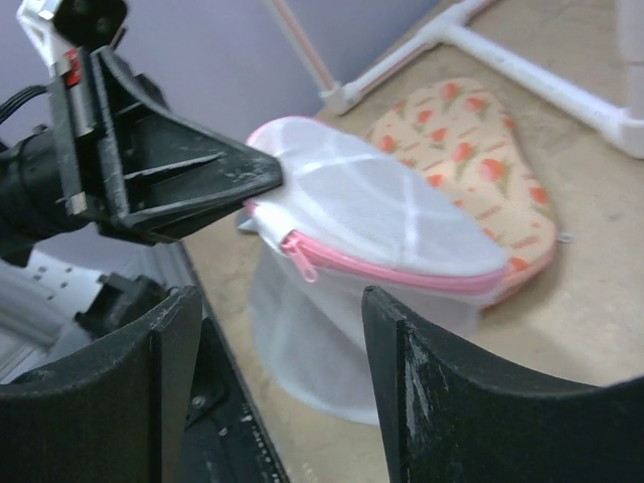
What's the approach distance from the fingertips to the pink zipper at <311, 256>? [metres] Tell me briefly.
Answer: Around 0.041 m forward.
